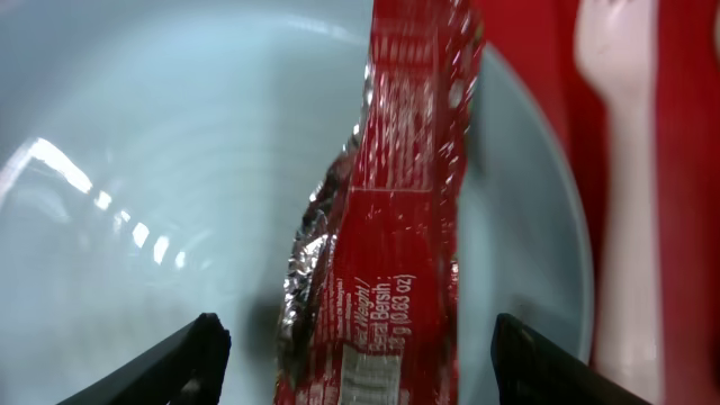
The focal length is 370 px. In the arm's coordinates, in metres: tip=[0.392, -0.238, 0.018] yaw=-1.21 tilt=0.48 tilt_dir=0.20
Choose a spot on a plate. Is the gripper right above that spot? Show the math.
Plate: pixel (181, 100)
Going straight down, the gripper lands at: (357, 332)
Error right in the picture ≈ -0.053 m
Error up in the picture ≈ 0.065 m
Picture right, in the arm's axes = (cos(yaw), sin(yaw)) = (cos(-1.21), sin(-1.21)) = (0.353, -0.936)
Picture up, in the arm's axes = (-sin(yaw), cos(yaw)) = (0.936, 0.353)
Move = error right * picture right + error up * picture up = -0.053 * (0.353, -0.936) + 0.065 * (0.936, 0.353) = (0.042, 0.073) m
New position = tip + move = (0.392, -0.238) + (0.042, 0.073) = (0.434, -0.165) m
Distance to move = sqrt(0.042^2 + 0.073^2) = 0.084 m
Lined up (within 0.02 m)? 0.084 >= 0.02, so no
